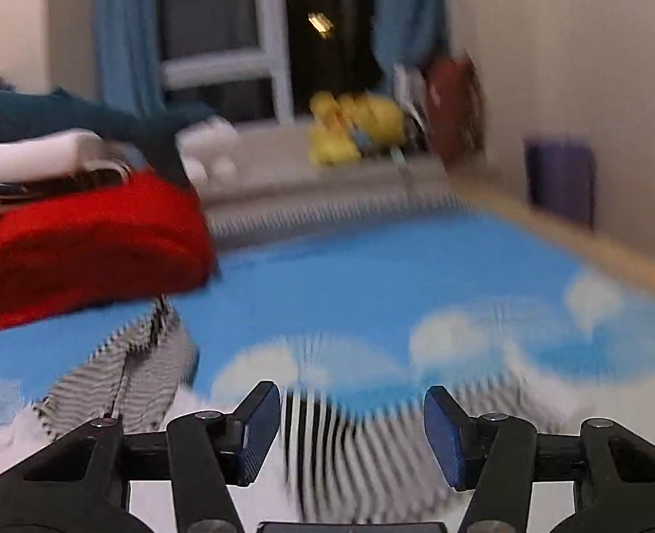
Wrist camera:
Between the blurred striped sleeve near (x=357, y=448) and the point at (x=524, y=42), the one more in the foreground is the blurred striped sleeve near (x=357, y=448).
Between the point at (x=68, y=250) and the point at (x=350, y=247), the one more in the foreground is the point at (x=68, y=250).
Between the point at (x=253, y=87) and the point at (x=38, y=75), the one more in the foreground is the point at (x=38, y=75).
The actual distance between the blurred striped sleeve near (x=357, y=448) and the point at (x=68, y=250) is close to 75 cm.
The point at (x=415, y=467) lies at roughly 46 cm from the camera.
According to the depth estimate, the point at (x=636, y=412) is 47 cm from the camera.
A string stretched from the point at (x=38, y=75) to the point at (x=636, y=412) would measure 171 cm.
